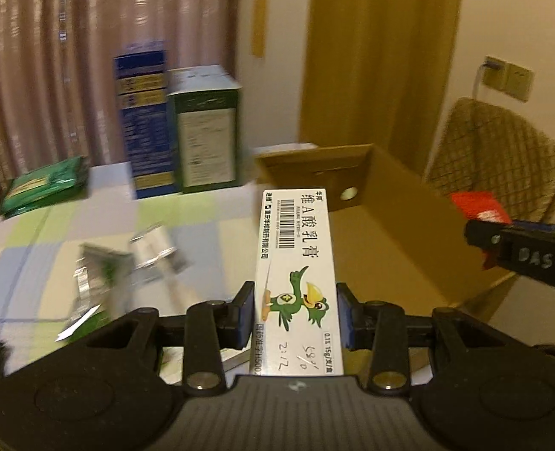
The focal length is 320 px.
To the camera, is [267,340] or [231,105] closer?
[267,340]

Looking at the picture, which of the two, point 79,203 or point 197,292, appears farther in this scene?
point 79,203

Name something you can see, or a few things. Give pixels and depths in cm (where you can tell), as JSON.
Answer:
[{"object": "table", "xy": [23, 264]}, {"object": "ointment box", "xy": [296, 277], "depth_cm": 14.2}]

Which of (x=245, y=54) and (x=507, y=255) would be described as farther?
(x=245, y=54)

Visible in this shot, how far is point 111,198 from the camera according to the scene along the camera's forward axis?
1.930 feet

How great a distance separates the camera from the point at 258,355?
0.12 meters

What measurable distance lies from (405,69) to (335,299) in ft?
2.87

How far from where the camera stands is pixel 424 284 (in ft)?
1.45

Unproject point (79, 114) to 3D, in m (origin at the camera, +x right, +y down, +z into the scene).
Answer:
(-0.933, -0.500, 1.212)

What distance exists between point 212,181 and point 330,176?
0.23 metres

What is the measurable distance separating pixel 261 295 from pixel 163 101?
47.1 centimetres

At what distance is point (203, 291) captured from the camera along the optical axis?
42.6cm

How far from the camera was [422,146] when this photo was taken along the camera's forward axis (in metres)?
0.98

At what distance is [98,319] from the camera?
0.32 metres

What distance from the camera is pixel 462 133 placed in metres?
0.77

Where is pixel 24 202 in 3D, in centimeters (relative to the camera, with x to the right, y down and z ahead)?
(-53.7, -4.2, 51.5)

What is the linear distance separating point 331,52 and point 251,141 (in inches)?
27.11

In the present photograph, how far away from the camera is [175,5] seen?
43.95 inches
